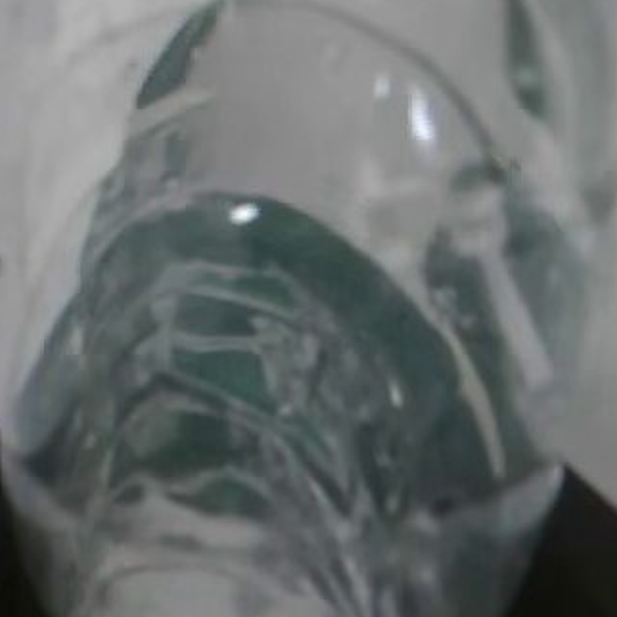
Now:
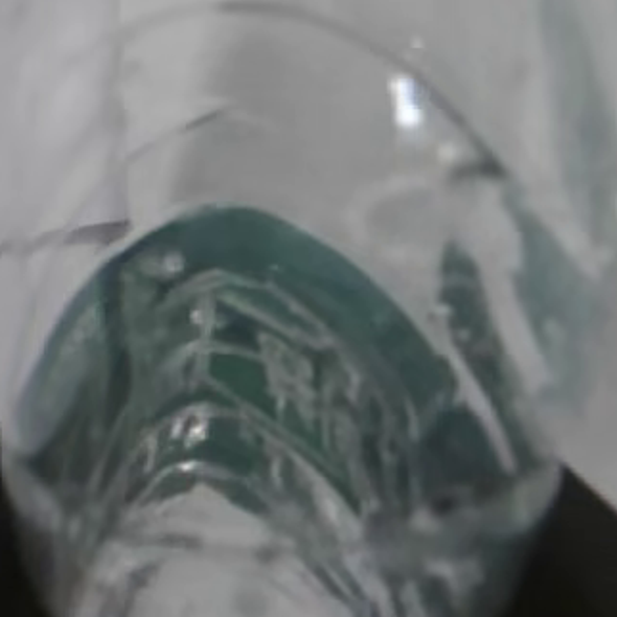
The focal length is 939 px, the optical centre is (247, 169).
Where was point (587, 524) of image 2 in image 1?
on the gripper
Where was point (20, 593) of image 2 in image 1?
on the gripper
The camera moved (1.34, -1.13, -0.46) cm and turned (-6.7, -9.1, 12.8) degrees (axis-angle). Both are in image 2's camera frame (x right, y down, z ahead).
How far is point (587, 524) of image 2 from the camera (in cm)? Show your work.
Match in image 1: it moves with the camera, so can't triangulate
Estimated depth ~ 8.5 cm
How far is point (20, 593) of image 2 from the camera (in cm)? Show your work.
Match in image 1: it moves with the camera, so can't triangulate
Estimated depth ~ 9.1 cm
